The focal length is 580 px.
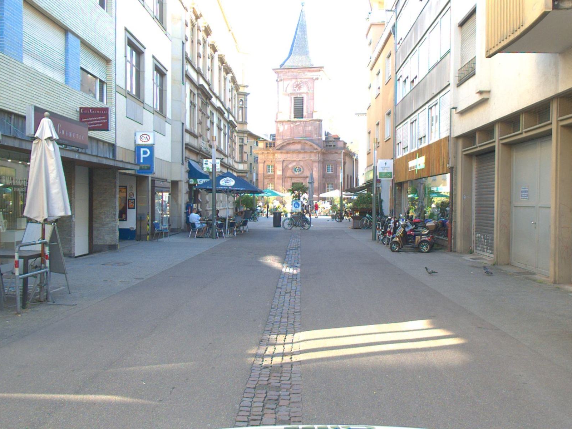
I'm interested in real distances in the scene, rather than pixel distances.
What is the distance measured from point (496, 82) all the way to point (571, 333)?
954 cm

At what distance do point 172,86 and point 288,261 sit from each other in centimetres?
1391

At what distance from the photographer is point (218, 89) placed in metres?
43.4

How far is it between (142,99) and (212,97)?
51.8 feet

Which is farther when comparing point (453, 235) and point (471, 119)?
point (453, 235)

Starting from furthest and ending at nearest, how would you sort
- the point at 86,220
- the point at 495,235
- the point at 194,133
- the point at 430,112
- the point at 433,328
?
the point at 194,133 > the point at 430,112 > the point at 86,220 > the point at 495,235 > the point at 433,328

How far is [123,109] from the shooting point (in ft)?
66.2

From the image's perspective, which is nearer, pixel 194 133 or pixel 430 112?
pixel 430 112

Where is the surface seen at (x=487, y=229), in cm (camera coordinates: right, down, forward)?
(623, 43, 1769)

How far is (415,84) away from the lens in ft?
85.7

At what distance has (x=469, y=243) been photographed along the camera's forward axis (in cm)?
1881

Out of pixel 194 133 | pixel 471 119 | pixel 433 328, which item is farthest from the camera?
pixel 194 133

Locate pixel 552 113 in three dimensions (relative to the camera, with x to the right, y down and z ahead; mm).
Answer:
(5588, -2008, 11964)

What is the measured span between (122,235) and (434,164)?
12.8m

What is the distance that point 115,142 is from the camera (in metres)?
19.1

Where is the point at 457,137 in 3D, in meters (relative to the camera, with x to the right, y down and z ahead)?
(5.75, -2.47, 19.24)

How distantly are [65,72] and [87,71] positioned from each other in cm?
167

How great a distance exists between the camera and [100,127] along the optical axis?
51.9ft

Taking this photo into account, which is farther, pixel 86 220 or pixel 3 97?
pixel 86 220

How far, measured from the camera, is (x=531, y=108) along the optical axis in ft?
43.2

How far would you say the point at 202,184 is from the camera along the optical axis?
32079 mm

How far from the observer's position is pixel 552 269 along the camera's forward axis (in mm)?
12007

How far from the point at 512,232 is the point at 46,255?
455 inches
